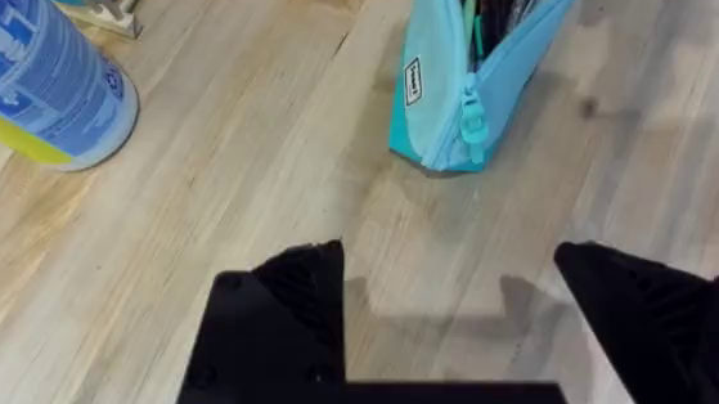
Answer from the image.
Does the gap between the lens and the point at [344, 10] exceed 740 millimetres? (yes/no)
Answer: No
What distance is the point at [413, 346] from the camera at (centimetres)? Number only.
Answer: 33.1
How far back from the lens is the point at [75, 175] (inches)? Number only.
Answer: 15.9
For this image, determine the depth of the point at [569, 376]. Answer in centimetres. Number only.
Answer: 31.6
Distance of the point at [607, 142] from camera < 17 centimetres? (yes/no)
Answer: No
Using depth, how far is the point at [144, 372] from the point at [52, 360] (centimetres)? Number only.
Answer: 7.8
